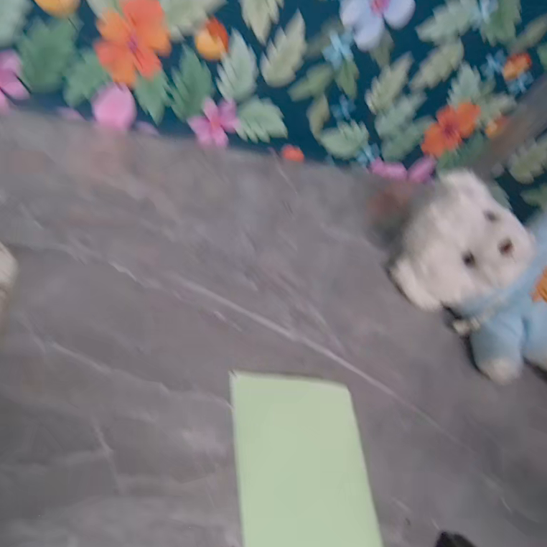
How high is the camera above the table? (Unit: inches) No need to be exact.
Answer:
11 in
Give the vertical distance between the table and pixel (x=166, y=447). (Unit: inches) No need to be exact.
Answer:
0 in
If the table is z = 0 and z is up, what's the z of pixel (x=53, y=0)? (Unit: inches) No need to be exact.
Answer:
4 in
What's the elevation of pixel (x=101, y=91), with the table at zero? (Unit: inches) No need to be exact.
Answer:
1 in
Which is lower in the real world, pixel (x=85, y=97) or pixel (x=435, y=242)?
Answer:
Pixel (x=85, y=97)
